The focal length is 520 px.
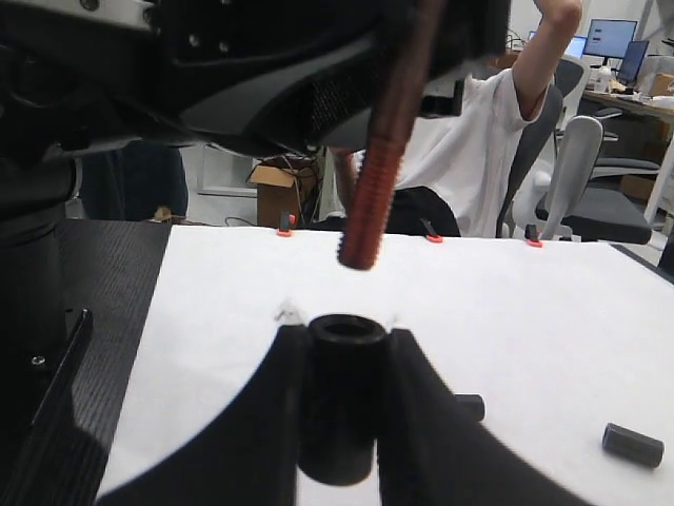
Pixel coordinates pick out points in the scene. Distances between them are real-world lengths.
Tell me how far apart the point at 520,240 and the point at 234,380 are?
0.462 m

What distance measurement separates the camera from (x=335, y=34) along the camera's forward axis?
9.8 cm

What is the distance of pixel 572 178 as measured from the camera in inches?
46.08

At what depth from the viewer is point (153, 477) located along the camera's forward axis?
0.215ft

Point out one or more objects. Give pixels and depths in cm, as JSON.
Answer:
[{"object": "black sleeve", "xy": [343, 406], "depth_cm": 10.3}]

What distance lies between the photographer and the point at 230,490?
0.063 metres

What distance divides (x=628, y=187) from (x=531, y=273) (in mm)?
3122

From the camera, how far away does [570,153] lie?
115.4 cm

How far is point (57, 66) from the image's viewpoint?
5.35 inches

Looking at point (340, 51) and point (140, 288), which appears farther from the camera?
point (140, 288)

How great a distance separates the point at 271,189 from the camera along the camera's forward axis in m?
2.208

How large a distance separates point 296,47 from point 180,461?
0.076 metres

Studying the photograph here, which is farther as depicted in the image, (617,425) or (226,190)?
(226,190)

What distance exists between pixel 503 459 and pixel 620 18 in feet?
15.091

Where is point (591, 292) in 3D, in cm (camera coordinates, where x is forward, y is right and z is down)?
(56.6, 27.1, 6.8)

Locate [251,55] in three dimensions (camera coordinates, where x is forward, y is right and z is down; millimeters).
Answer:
(115, -20, -39)

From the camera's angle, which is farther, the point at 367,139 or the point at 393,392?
the point at 367,139

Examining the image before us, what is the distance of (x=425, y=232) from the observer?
678 millimetres
